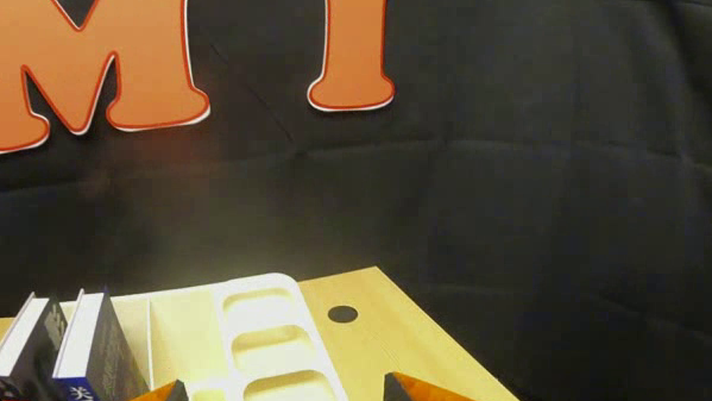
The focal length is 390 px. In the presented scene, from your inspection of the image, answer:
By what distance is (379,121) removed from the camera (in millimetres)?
630

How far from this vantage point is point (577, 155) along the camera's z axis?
61.1cm

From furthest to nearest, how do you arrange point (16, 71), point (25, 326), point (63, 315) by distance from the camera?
point (16, 71) → point (63, 315) → point (25, 326)

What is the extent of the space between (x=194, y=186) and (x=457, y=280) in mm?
598

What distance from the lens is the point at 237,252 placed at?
25.05 inches

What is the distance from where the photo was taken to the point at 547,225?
68.0 cm

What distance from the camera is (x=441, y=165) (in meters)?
0.73

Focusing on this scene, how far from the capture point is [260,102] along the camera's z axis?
52.6 cm

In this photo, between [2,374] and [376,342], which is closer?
[2,374]

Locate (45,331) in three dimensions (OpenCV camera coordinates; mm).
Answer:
(-262, 130, 232)

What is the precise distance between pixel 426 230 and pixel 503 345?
371 millimetres

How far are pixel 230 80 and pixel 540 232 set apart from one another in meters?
0.63

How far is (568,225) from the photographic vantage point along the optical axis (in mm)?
654

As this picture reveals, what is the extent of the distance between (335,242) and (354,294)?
0.386 ft

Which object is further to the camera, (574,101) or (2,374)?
(574,101)

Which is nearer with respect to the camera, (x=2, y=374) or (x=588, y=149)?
(x=2, y=374)

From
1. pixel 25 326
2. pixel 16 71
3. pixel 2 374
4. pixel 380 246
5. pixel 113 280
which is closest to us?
pixel 2 374

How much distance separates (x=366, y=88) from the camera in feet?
1.93

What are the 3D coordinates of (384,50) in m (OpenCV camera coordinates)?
(0.056, -0.269, 0.571)

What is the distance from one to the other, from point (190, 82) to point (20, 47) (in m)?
0.26

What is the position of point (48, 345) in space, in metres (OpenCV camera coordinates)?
(-0.257, 0.143, 0.227)

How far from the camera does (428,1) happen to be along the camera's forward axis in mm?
563

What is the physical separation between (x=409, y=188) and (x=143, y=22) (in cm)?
55.2
